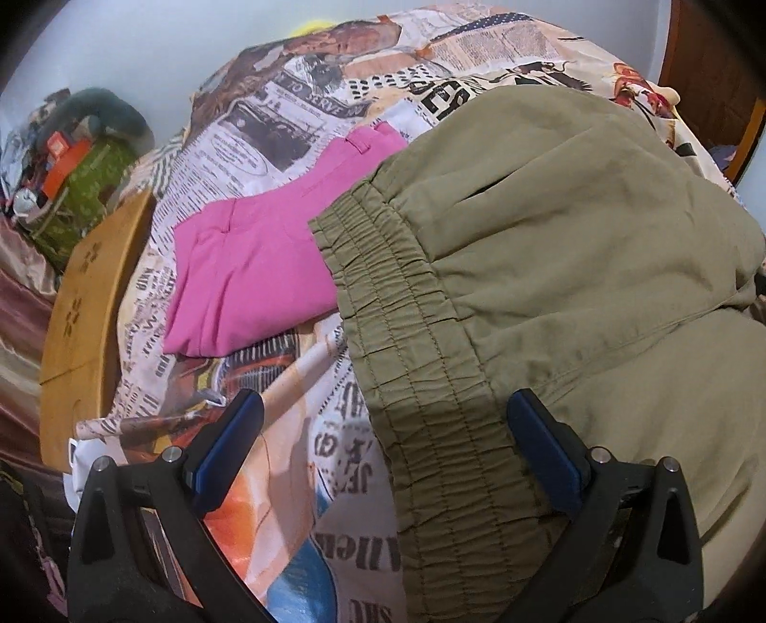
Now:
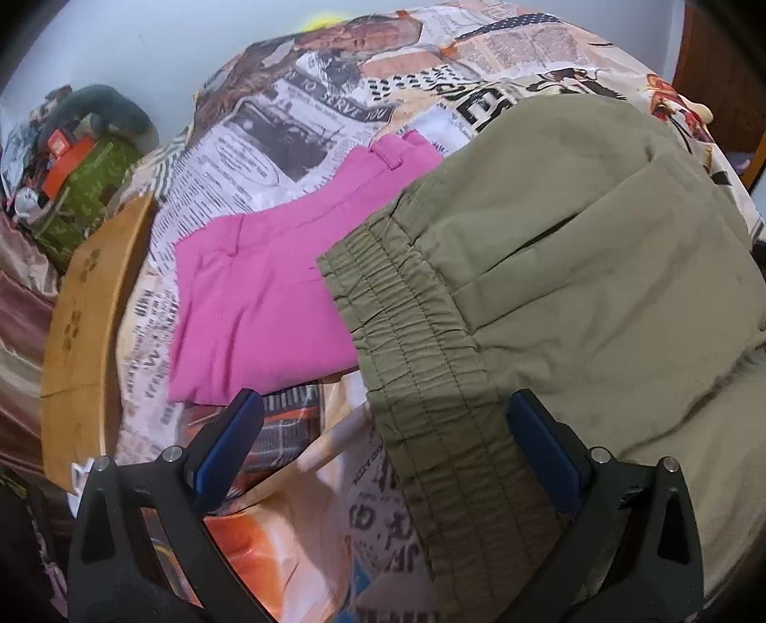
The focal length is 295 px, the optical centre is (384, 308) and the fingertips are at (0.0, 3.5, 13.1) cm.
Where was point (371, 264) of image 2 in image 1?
[352, 220]
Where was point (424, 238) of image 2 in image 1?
[398, 197]
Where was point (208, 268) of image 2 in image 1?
[203, 243]
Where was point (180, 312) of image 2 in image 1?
[177, 282]
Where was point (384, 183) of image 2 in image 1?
[356, 164]
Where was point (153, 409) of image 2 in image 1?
[149, 364]
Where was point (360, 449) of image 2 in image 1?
[327, 382]
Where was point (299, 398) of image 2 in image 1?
[278, 347]
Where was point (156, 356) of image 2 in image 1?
[154, 320]
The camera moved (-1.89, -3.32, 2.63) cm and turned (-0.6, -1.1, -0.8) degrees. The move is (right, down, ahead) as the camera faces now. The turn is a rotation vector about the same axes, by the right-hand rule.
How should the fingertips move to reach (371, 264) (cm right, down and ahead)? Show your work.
Match in image 1: (352, 220)
Lens distortion: small
Without the rotation = (352, 220) rotated by (0.6, 1.1, 0.8) degrees = (359, 216)
Shift in y = 216 - 264 = -48 px
Pixels from centre = 216 - 308 = -92 px
Depth = (focal length * move down - pixels from centre * move ahead) / shift = (295 * (-3.32) - (-92) * 2.63) / (-48) = (-979.4 - (-241.96)) / (-48) = -737.44 / (-48) = 15.4 cm
Right of the camera = (x - centre x) * depth / focal length = (371 - 384) * 15.4 / 295 = -0.7 cm
Down from the camera = (y - centre y) * depth / focal length = (264 - 308) * 15.4 / 295 = -2.3 cm
From the fingertips = (right, down, depth) - fingertips = (-0.7, -2.3, 15.4) - (0.0, 3.5, 13.1) = (-0.7, -5.8, 2.3) cm
Between the fingers? no
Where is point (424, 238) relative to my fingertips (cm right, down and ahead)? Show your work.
Match in image 1: (398, 197)
Lens distortion: too large to triangulate
Estimated depth ≈ 14.1 cm
Right of the camera = (x - centre x) * depth / focal length = (424 - 384) * 14.1 / 295 = 1.9 cm
Down from the camera = (y - centre y) * depth / focal length = (238 - 308) * 14.1 / 295 = -3.3 cm
From the fingertips = (right, down, depth) - fingertips = (1.9, -3.3, 14.1) - (0.0, 3.5, 13.1) = (1.9, -6.8, 1.0) cm
Between the fingers? no
